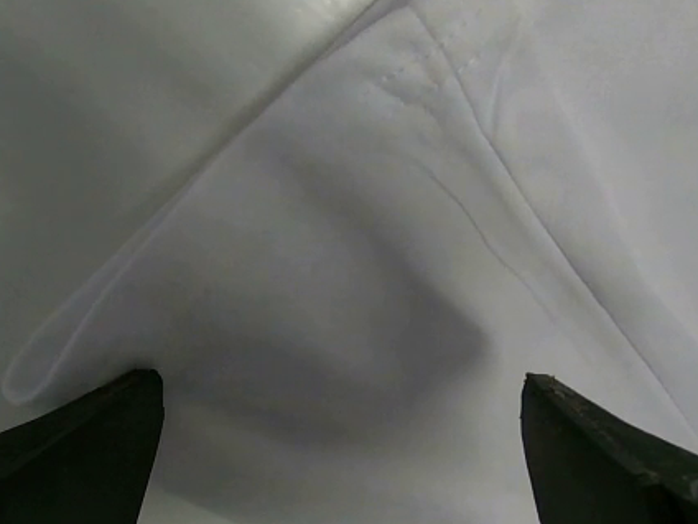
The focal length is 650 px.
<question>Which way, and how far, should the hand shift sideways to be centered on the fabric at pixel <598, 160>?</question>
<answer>6.1 centimeters to the right</answer>
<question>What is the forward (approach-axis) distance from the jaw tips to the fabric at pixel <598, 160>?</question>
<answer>4.3 centimeters</answer>
